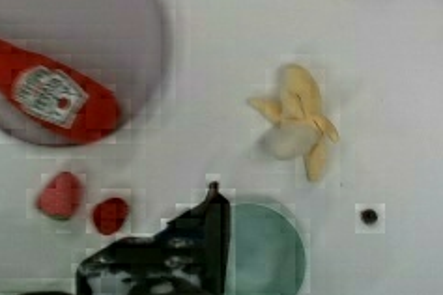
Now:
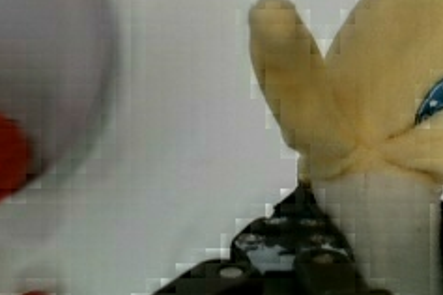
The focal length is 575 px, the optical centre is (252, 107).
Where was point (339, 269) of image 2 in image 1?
on the gripper
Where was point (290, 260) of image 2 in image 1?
on the gripper
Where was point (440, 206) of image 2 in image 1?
on the gripper
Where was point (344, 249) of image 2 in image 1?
on the gripper
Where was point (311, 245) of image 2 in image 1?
on the gripper
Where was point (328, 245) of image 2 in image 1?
on the gripper
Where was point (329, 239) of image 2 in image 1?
on the gripper
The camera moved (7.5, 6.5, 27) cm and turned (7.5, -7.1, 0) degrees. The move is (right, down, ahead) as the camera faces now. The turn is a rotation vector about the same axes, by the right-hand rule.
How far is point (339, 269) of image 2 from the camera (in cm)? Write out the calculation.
In image 1: it moves with the camera, so can't triangulate
Depth by eye ≈ 10.9 cm
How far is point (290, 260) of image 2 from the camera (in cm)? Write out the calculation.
In image 1: it moves with the camera, so can't triangulate
Depth by eye ≈ 11.8 cm
